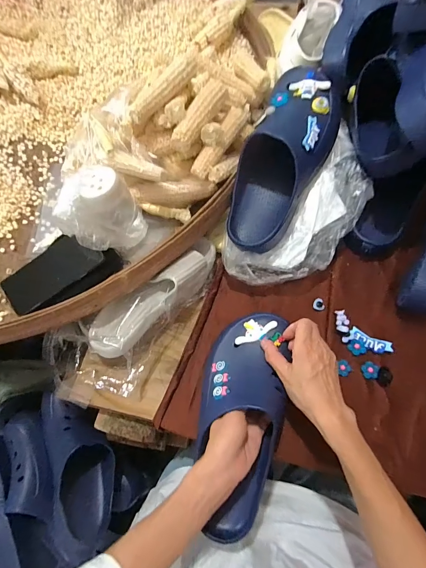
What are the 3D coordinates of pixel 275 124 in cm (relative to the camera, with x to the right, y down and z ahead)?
(9.3, -24.1, 50.8)

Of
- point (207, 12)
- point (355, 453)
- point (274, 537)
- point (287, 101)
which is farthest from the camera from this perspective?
point (207, 12)

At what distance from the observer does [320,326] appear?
542 millimetres

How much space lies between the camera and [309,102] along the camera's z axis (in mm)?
534

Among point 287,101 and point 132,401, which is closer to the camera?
point 132,401

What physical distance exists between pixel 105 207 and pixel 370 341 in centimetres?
46.2

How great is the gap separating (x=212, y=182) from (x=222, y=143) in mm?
62

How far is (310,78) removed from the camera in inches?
21.01

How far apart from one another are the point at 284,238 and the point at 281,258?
3.8 centimetres

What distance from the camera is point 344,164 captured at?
575 millimetres

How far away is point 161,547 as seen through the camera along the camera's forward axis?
13.31 inches

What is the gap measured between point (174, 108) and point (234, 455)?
0.488 metres

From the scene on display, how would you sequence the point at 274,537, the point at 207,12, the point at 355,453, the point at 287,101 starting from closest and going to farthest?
the point at 355,453 → the point at 274,537 → the point at 287,101 → the point at 207,12

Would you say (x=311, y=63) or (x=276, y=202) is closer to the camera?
(x=276, y=202)

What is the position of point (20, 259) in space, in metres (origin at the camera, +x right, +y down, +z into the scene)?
(-0.361, -0.045, 0.572)

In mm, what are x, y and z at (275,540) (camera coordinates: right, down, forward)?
(94, 390, 472)

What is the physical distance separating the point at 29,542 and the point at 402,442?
639 millimetres

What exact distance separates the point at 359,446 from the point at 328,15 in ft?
2.309

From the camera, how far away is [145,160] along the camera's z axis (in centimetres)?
50.2

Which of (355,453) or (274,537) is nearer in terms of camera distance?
(355,453)

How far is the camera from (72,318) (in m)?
0.469

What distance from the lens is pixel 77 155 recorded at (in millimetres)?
622

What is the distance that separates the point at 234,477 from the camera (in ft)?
1.198
